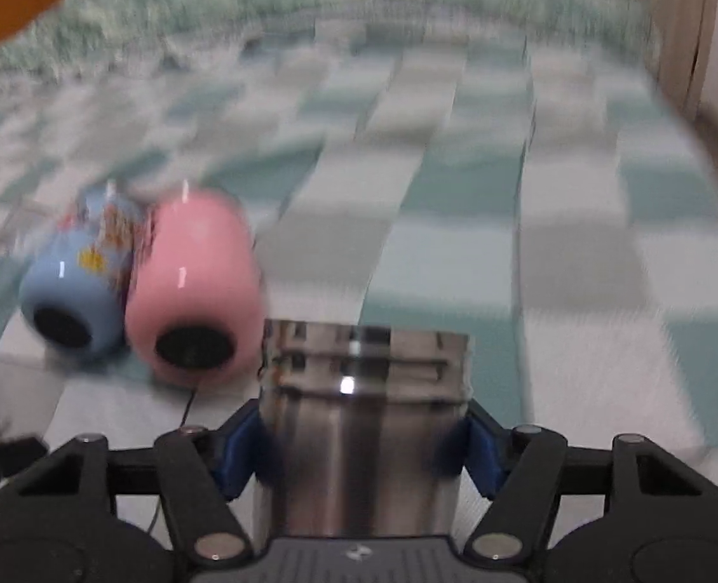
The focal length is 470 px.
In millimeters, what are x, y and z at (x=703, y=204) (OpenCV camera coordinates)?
(314, -81, 343)

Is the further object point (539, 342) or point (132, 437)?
point (539, 342)

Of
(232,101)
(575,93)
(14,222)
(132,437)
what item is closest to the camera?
(132,437)

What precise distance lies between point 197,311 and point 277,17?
801 mm

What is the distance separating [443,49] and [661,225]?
0.546 meters

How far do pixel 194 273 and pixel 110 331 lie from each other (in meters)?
0.095

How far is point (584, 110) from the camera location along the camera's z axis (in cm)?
49.1

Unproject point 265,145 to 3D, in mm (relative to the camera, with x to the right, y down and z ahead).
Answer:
(-105, -163, 504)

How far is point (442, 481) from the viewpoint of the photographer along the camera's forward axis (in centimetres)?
10.4

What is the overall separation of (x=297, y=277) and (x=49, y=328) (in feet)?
0.589

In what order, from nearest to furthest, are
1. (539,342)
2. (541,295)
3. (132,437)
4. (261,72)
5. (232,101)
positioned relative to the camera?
(132,437) < (539,342) < (541,295) < (232,101) < (261,72)

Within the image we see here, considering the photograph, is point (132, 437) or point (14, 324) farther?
point (14, 324)

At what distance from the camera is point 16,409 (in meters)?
0.257

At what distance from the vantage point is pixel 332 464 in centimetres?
9.9

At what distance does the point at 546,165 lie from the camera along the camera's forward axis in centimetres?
41.4

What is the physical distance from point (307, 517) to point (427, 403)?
0.038 m

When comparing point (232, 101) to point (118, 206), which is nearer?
point (118, 206)

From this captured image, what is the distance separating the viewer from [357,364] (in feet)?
0.331

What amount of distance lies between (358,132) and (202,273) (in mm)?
307

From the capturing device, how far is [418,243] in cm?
35.5

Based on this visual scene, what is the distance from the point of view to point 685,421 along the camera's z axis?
0.691 feet

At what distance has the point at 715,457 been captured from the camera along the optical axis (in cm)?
18.9

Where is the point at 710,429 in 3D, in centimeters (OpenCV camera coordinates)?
(19.6, 7.7, 20.1)
